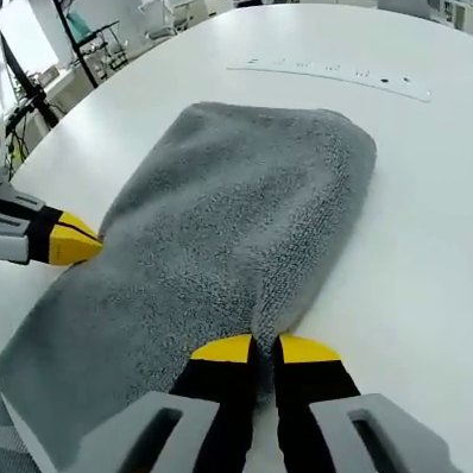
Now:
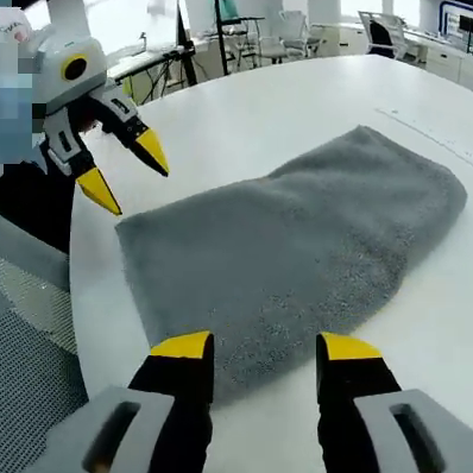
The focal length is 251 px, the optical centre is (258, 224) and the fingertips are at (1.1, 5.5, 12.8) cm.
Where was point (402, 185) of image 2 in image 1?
[270, 167]
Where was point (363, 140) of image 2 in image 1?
[193, 128]
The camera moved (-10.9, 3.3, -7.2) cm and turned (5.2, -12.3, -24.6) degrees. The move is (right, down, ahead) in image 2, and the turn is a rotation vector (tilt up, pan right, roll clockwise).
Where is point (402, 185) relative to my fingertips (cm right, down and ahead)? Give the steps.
Same point in image 1: (270, 167)
Lens distortion: too large to triangulate
Depth ≈ 24.3 cm
Right of the camera ≈ 16.0 cm
Down from the camera ≈ -4.3 cm
From the fingertips = (right, down, depth) - fingertips = (16.0, -4.3, 24.3) - (1.1, 5.5, 12.8) = (14.9, -9.8, 11.5) cm
Between the fingers? no
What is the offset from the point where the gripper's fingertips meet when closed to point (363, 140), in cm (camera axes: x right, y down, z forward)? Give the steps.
Same point in image 1: (193, 128)
Lens distortion: too large to triangulate
Depth ≈ 29.7 cm
Right of the camera ≈ 13.8 cm
Down from the camera ≈ -11.0 cm
From the fingertips = (right, down, depth) - fingertips = (13.8, -11.0, 29.7) - (1.1, 5.5, 12.8) = (12.7, -16.5, 16.9) cm
Between the fingers? no
